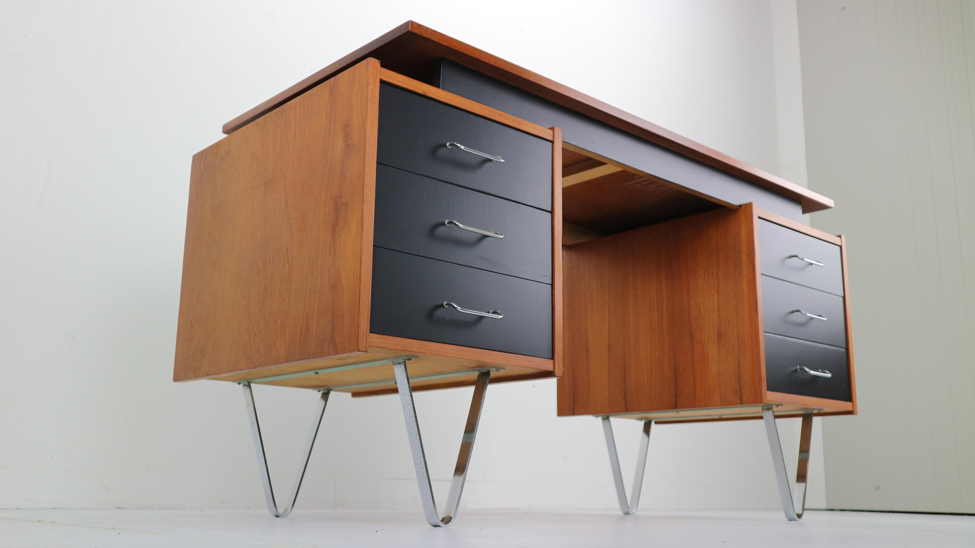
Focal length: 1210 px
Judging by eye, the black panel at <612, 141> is 6.8ft from the camera.
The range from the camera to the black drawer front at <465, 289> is 5.7ft.
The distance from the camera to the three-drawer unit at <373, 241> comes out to 5.5ft.
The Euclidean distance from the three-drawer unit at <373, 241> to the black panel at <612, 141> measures 1.9ft.
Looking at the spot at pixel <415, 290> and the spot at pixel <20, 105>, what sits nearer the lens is the spot at pixel <415, 290>.
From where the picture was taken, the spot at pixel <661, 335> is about 7.8ft away.
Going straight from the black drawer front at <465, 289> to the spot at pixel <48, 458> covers 2.9ft.
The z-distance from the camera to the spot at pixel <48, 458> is 7.0ft.
